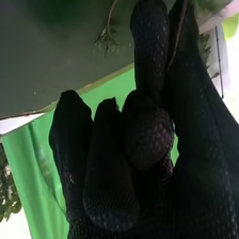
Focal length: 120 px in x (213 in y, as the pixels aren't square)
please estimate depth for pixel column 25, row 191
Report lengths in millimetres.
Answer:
1184 millimetres.
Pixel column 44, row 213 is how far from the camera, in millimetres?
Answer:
1228 millimetres.
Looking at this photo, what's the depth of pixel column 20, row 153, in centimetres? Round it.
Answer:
117 centimetres.
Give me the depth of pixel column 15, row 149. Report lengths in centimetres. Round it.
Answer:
116 centimetres.
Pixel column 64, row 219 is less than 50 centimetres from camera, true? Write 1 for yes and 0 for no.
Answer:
0
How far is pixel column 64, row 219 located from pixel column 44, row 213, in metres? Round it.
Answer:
0.20 metres.
